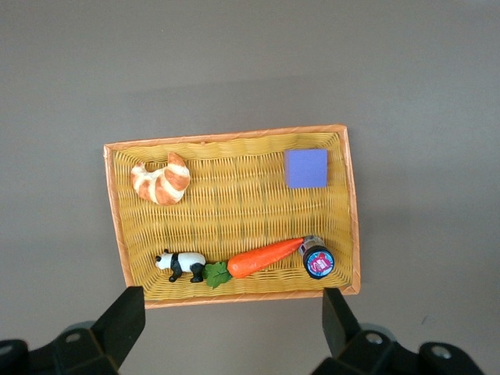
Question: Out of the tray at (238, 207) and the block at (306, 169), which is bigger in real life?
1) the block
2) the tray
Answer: 2) the tray

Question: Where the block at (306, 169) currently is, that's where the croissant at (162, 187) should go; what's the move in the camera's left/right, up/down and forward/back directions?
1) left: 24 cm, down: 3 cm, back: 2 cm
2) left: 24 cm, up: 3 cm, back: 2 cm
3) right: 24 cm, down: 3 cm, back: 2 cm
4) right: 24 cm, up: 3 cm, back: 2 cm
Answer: 4) right: 24 cm, up: 3 cm, back: 2 cm

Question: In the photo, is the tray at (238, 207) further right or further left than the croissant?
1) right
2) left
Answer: 1) right

